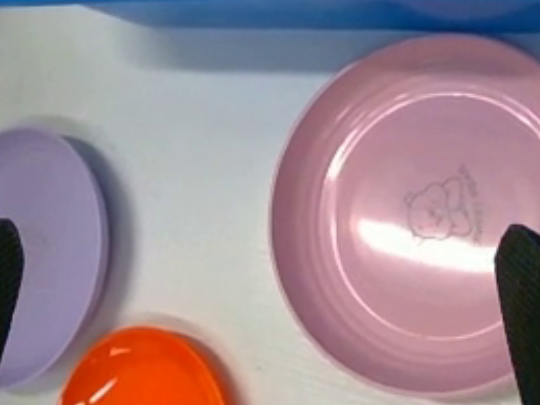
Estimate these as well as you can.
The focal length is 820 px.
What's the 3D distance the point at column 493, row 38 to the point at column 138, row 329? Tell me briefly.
Around 29.3 centimetres, point to point.
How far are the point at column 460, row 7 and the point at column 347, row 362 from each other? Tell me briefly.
About 20.4 centimetres, straight-line.
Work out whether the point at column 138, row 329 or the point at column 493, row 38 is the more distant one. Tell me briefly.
The point at column 138, row 329, by depth.
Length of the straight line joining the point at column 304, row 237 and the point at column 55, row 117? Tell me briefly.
Close to 26.4 centimetres.
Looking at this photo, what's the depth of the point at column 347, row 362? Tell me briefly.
I'd estimate 46.4 centimetres.
